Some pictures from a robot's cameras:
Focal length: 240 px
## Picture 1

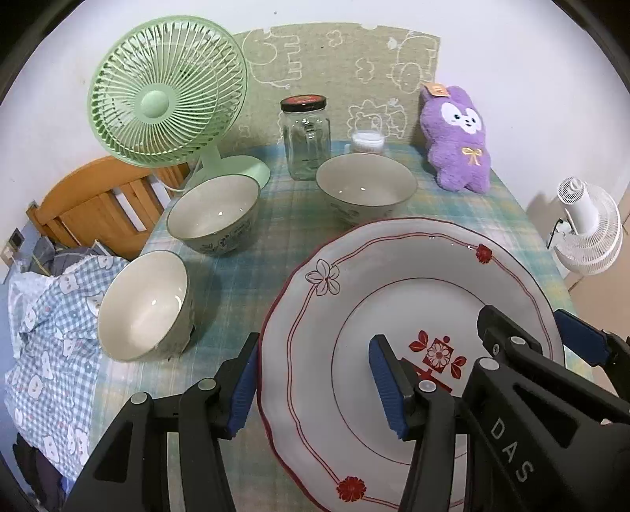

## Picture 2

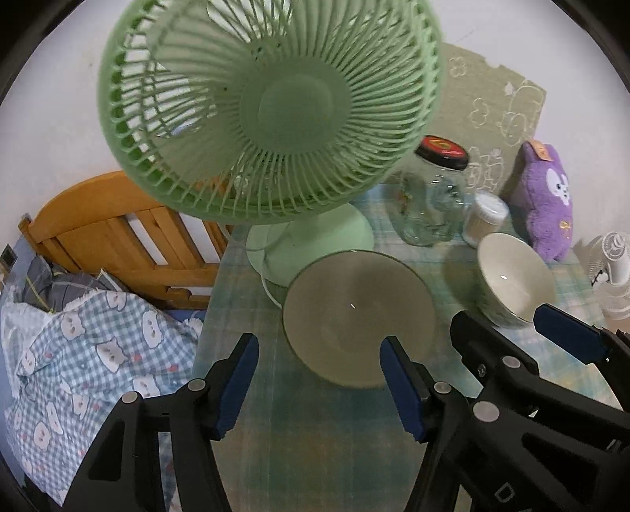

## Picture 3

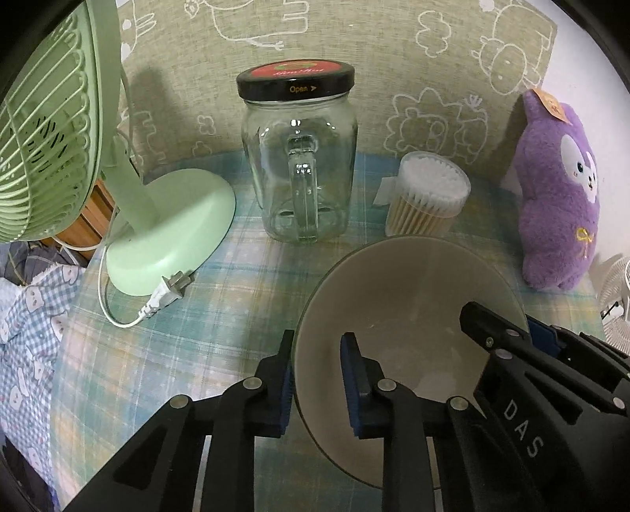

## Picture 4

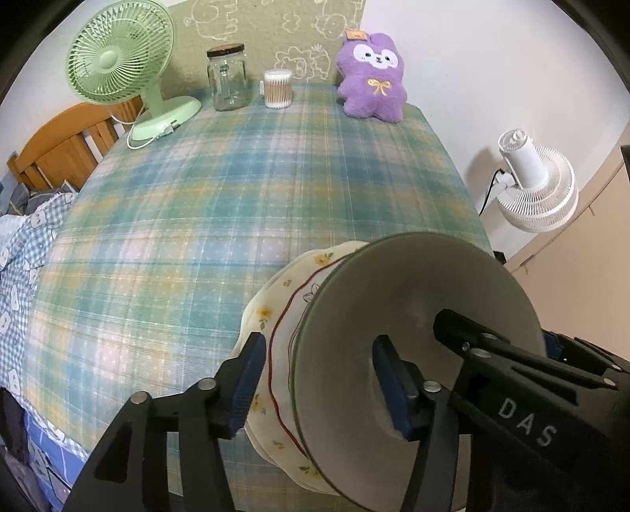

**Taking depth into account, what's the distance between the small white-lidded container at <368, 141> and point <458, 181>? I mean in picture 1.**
I get 0.177 metres.

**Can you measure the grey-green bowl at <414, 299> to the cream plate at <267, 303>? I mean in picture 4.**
They're about 0.106 metres apart.

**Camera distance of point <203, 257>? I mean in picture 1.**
0.315 metres or so.

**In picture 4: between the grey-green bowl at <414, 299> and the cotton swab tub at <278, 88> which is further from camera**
The cotton swab tub is more distant.

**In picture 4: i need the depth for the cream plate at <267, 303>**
Estimated at 0.179 metres.

